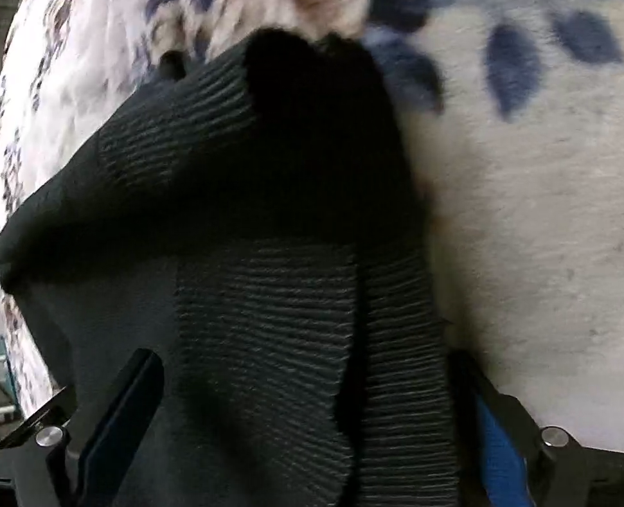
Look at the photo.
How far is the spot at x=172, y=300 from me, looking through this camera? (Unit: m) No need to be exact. The depth is 0.12 m.
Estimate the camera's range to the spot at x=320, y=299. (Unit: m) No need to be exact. It's 0.09 m away.
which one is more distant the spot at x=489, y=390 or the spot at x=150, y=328 The spot at x=150, y=328 is the more distant one.
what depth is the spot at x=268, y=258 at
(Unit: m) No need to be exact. 0.10 m from the camera.
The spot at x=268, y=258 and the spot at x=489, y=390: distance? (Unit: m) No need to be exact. ~0.06 m
